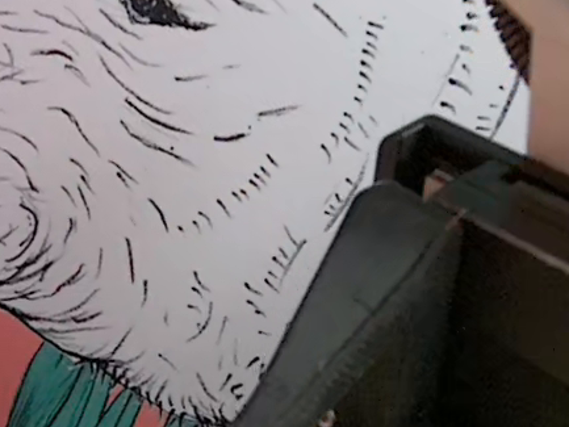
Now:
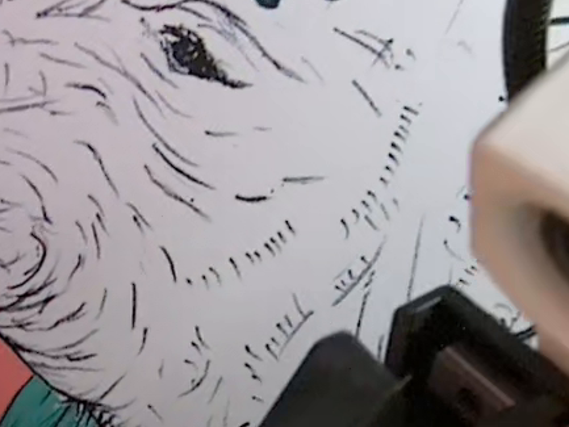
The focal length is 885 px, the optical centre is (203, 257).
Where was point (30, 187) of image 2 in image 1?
[12, 159]
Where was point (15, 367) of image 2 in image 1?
[25, 337]
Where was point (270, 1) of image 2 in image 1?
out of view
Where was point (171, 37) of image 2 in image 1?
out of view
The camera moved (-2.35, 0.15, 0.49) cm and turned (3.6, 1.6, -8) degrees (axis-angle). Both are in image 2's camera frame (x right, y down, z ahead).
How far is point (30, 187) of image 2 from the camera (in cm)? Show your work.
Match in image 1: (12, 159)
Lens distortion: small, but non-square pixels can throw off triangulation
Depth by eye ≈ 60.8 cm
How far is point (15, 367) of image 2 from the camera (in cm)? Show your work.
Match in image 1: (25, 337)
Lens distortion: small, but non-square pixels can throw off triangulation
Depth by eye ≈ 65.3 cm
